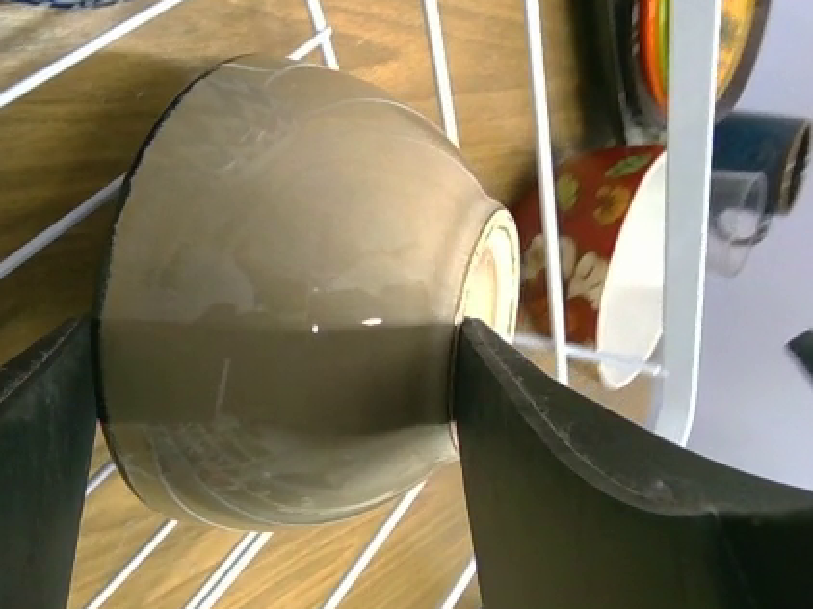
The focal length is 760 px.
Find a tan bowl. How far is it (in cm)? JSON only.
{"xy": [305, 241], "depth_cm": 13.4}
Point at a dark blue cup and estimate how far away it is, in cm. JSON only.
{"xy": [767, 145], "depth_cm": 46.3}
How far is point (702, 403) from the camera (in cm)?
65.7
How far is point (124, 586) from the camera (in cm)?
23.6
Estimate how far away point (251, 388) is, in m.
0.13
